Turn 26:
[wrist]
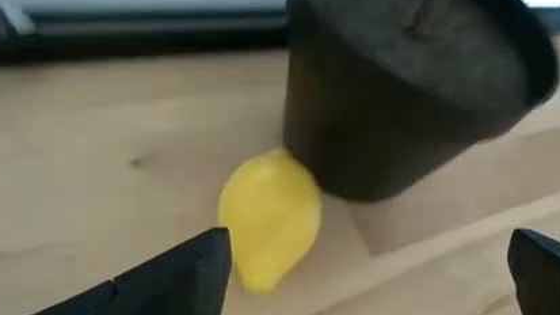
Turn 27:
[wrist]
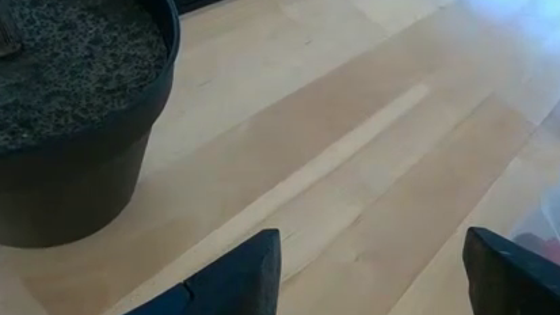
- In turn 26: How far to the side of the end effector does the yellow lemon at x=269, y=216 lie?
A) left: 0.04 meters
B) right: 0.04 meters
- A
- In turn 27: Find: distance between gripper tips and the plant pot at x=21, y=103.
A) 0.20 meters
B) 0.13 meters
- B
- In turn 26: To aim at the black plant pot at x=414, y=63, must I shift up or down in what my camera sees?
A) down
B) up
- B
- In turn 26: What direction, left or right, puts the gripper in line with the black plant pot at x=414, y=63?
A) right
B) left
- A
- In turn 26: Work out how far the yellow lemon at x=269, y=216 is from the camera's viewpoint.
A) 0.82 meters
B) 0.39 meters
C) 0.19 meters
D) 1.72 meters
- C
